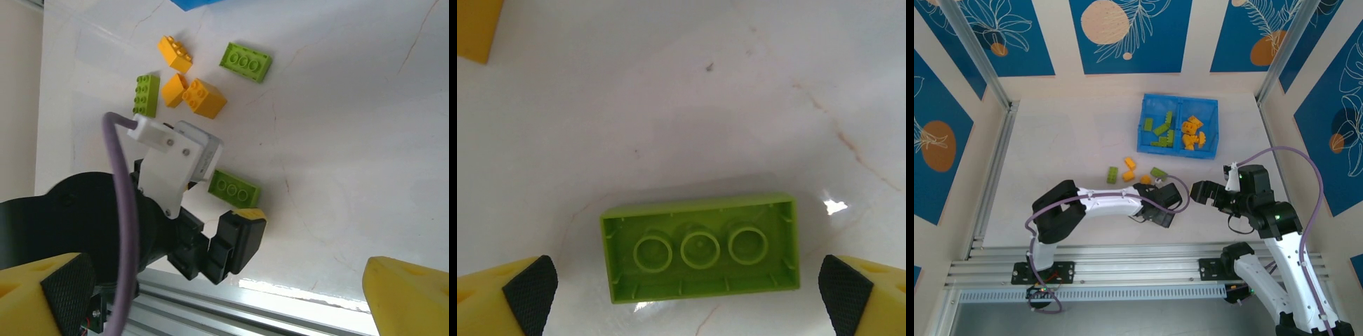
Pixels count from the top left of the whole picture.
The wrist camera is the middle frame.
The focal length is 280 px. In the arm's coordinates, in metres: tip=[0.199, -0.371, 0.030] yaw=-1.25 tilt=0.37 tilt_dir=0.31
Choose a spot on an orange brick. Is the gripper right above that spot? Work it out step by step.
Orange brick: at (474, 28)
Going straight down, the gripper lands at: (686, 266)
Offset right in the picture: about -0.068 m
Offset up in the picture: about 0.082 m
Picture right, in the arm's axes = (cos(yaw), sin(yaw)) = (cos(-1.25), sin(-1.25)) = (0.315, -0.949)
Picture up, in the arm's axes = (-sin(yaw), cos(yaw)) = (0.949, 0.315)
Move = offset right * picture right + offset up * picture up = -0.068 * (0.315, -0.949) + 0.082 * (0.949, 0.315) = (0.056, 0.090) m
New position = tip + move = (0.199, -0.371) + (0.056, 0.090) = (0.255, -0.281) m
Distance to move = sqrt(0.056^2 + 0.090^2) = 0.106 m
Lined up (within 0.02 m)? 0.106 >= 0.02, so no
